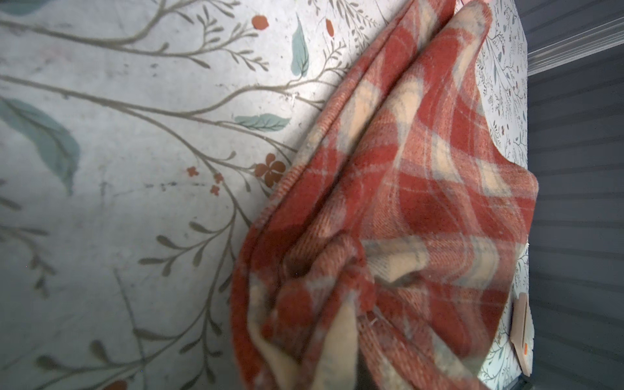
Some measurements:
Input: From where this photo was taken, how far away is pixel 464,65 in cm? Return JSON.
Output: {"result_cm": 19.2}
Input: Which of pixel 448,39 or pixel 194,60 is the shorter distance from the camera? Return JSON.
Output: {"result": "pixel 194,60"}
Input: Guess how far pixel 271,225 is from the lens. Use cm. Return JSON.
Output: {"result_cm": 9.1}
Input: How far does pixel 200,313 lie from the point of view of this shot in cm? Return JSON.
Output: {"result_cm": 8.4}
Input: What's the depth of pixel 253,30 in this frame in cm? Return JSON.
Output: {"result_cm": 10.2}
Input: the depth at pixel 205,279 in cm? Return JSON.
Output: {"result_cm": 8.5}
